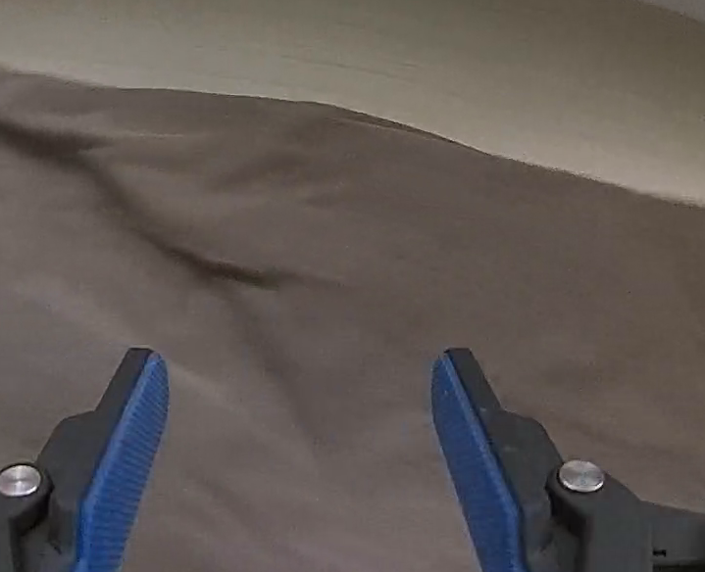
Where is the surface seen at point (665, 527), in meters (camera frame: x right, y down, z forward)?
(0.048, 0.038, 0.079)

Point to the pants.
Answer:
(198, 280)

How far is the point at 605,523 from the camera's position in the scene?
0.243ft

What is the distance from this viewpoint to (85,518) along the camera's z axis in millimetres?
74

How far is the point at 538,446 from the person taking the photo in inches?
3.65

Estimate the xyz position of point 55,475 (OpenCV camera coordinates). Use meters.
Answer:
(-0.043, 0.030, 0.080)

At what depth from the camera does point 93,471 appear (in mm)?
82

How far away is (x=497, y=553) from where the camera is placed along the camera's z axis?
0.268 ft

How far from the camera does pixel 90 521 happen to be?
7.4 cm

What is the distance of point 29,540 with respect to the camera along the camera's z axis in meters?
0.07

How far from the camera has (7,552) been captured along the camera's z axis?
6.3 cm
